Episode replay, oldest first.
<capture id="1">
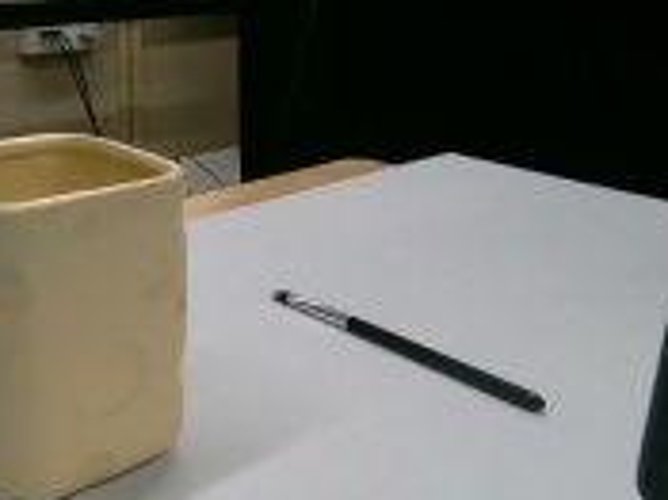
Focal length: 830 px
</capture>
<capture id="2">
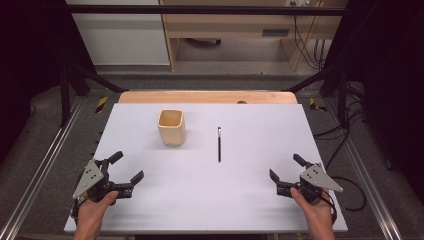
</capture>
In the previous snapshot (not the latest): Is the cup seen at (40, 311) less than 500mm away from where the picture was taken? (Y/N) Y
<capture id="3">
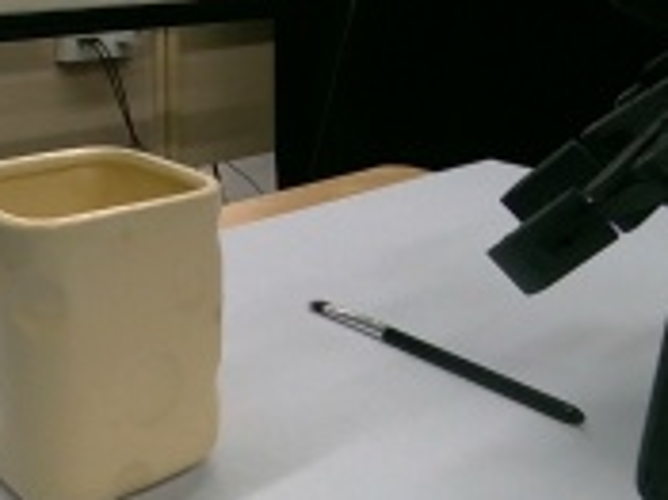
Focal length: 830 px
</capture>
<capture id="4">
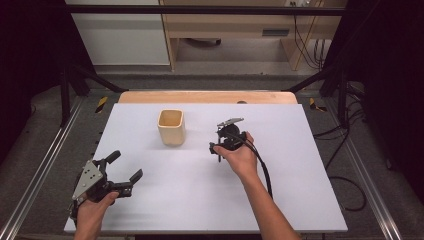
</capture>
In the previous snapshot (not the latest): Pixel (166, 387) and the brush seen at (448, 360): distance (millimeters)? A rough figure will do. approx. 165mm
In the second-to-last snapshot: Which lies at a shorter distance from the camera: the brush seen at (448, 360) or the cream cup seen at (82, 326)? the cream cup
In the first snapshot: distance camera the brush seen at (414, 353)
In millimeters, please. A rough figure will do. approx. 396mm
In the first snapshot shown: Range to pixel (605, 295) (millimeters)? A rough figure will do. approx. 489mm
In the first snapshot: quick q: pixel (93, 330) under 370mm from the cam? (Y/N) Y
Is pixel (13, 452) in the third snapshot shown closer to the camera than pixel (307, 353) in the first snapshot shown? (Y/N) Y
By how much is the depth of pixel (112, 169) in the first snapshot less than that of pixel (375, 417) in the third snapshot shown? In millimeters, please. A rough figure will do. 51mm
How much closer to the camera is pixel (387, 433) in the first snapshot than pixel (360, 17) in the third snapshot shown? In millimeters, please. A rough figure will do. 1304mm
